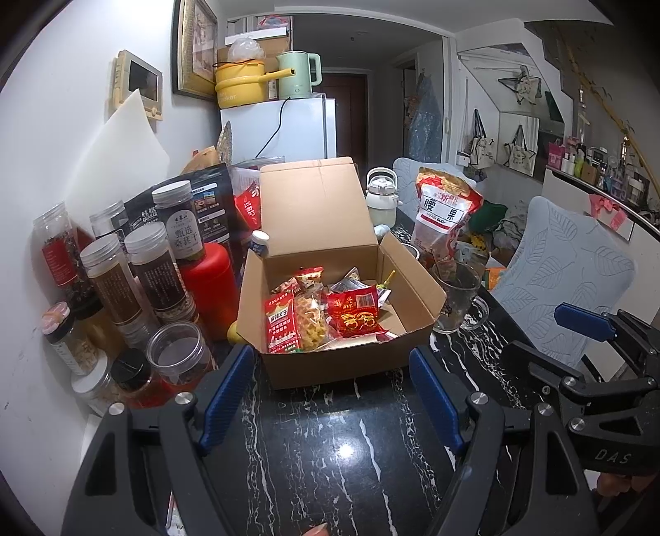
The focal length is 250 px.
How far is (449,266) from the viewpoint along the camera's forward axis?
43.3 cm

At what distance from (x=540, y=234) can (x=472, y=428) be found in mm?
836

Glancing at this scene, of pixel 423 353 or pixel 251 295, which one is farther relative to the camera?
pixel 251 295

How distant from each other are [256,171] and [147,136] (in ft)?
1.030

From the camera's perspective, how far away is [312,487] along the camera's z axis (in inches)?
8.62

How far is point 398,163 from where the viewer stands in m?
0.962

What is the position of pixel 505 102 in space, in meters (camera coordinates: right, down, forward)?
(1.657, -1.660, 1.494)

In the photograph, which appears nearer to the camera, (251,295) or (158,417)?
(158,417)

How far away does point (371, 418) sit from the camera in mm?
297

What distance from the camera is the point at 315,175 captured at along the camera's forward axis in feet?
1.827

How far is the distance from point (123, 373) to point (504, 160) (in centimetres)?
282.8

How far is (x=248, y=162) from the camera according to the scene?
2.095ft

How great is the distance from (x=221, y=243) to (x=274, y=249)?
4.16 inches

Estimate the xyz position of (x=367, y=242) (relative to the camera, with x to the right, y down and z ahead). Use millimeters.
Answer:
(78, -75, 507)

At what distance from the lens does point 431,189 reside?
19.70 inches

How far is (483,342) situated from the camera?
1.275 ft

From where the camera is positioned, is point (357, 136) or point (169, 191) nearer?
point (169, 191)

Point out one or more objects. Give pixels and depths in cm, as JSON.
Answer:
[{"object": "open cardboard box", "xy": [342, 367], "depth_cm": 32.4}, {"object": "black marble table", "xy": [330, 445], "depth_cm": 26.7}, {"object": "red canister", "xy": [208, 280], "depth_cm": 34.8}, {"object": "yellow crisp bag", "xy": [311, 319], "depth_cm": 35.2}, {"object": "red packet", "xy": [357, 311], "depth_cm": 41.8}, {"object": "red stick pack", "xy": [282, 325], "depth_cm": 35.3}]
